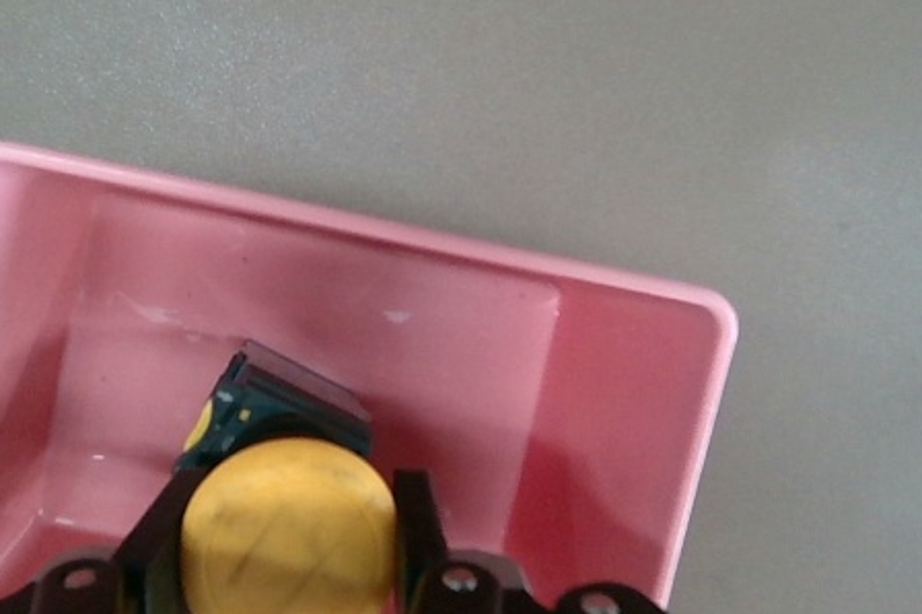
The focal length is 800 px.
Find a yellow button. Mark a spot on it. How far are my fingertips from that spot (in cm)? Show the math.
Where the fingertips would meet: pixel (304, 518), depth ≈ 16.4 cm
Yellow button: pixel (291, 524), depth ≈ 13.1 cm
Ahead = object depth − fingertip depth = 13.1 − 16.4 = -3.3 cm
Right of the fingertips ≈ 0.0 cm
Down from the fingertips ≈ -1.1 cm
Total distance = √(ahead² + right² + down²) = √((-3.3)² + 0.0² + (-1.1)²) = 3.5 cm
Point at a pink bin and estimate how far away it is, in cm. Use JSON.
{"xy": [550, 384], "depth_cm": 21.4}
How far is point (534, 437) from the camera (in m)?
0.216
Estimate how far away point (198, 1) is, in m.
0.202
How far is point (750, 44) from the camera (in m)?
0.217
